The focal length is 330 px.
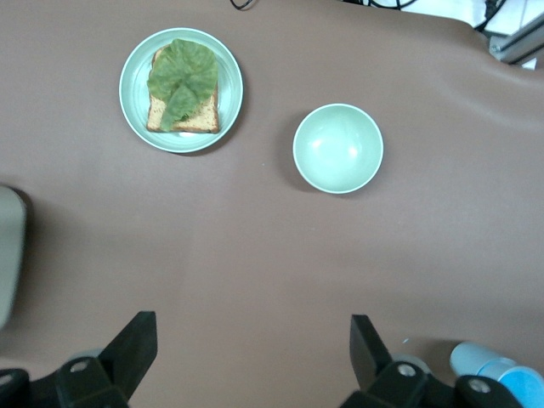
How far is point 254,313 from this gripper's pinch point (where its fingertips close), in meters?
0.407

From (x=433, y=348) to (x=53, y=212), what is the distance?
2.247 feet

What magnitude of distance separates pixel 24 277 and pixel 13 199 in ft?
0.451

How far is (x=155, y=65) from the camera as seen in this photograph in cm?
52.0

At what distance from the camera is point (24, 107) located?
0.550 meters

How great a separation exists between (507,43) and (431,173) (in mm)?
227

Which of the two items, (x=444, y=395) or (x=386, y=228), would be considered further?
(x=386, y=228)

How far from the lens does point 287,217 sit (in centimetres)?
55.0

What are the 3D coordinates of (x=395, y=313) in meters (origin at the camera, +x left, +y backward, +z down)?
(-0.203, -0.550, 0.177)

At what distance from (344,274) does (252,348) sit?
0.201 metres

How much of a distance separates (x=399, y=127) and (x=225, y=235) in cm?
34.1

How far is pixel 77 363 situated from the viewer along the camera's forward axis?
0.105 metres

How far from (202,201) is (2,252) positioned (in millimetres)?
312

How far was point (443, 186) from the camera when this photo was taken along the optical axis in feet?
1.789

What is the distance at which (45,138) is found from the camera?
55.1cm

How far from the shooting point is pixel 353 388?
554mm

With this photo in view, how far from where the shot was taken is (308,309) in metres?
0.552

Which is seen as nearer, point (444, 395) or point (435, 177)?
point (444, 395)

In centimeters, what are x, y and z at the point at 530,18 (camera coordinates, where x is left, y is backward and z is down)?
(-41.7, -53.5, -30.8)

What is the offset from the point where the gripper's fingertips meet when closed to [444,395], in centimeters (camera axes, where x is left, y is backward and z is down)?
(-6.2, 6.5, -0.5)

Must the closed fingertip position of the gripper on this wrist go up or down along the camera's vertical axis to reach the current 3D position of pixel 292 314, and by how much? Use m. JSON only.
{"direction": "down", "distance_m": 0.117}

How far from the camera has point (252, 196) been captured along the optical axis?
550 millimetres

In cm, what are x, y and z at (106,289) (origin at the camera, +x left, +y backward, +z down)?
(28.6, -55.7, 13.9)

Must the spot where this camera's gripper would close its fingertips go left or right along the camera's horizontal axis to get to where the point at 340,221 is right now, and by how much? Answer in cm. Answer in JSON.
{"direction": "right", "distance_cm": 12.0}
